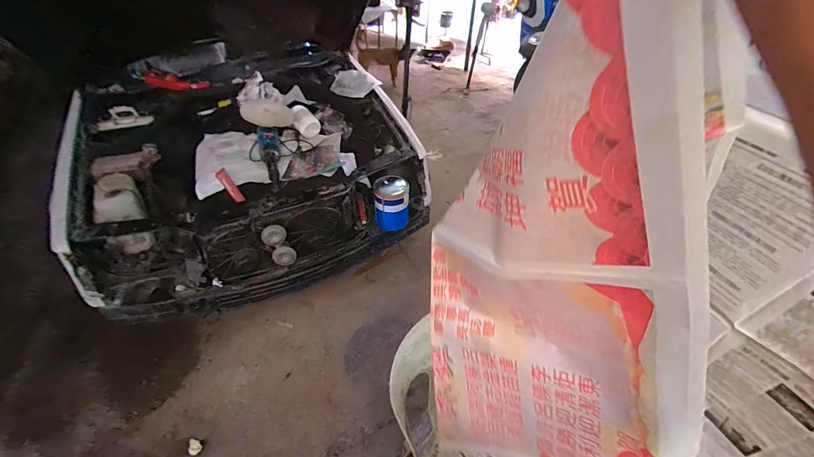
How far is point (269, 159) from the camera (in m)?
1.519
